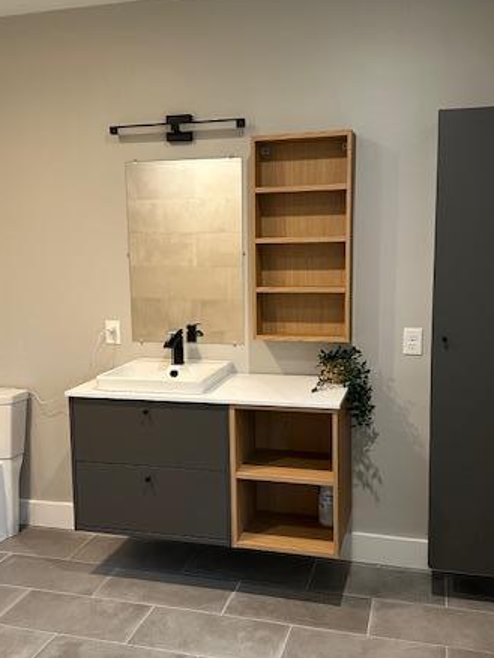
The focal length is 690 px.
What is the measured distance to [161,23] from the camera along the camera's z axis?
336 cm

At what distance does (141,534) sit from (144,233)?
147 centimetres

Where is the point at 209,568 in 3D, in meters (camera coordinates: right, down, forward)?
(-0.18, 1.15, 3.33)

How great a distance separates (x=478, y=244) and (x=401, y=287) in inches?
19.6

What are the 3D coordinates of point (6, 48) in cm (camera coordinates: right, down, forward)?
(-125, -146, 358)

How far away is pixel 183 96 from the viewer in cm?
338

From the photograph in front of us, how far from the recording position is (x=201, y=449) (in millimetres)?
3015

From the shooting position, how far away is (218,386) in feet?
10.4

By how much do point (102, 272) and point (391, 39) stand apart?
1.79m

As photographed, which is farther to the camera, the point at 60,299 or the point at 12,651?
the point at 60,299

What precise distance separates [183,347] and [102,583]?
1.17 meters

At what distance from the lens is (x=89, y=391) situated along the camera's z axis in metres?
3.14

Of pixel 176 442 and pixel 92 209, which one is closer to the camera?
pixel 176 442

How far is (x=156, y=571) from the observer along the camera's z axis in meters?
3.31

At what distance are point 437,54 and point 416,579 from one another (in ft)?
7.79

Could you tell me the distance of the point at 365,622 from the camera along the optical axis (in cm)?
287

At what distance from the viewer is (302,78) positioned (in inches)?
127

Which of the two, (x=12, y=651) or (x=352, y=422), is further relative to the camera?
(x=352, y=422)

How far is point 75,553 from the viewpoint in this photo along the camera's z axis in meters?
3.52

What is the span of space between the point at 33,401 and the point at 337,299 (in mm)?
1777

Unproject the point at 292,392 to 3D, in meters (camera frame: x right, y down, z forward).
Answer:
(0.20, 0.28, 3.03)
